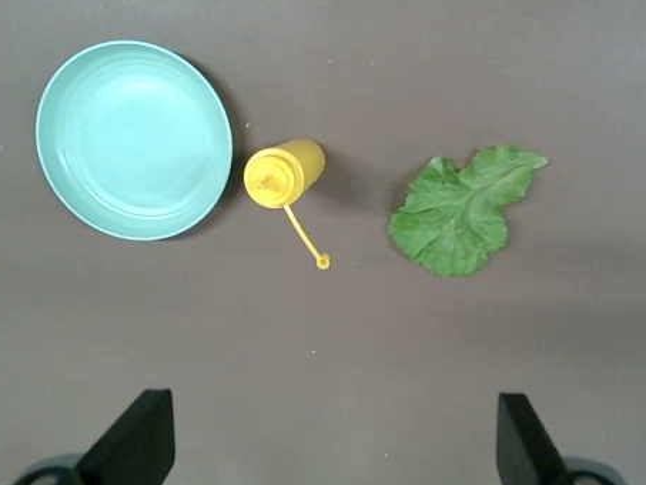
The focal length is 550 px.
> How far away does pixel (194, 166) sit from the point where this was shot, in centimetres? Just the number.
57.9
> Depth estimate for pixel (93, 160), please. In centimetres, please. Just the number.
59.1
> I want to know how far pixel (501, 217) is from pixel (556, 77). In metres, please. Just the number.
0.148
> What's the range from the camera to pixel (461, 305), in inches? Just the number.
23.2
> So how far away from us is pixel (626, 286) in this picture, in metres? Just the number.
0.558
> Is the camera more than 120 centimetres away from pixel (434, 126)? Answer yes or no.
no
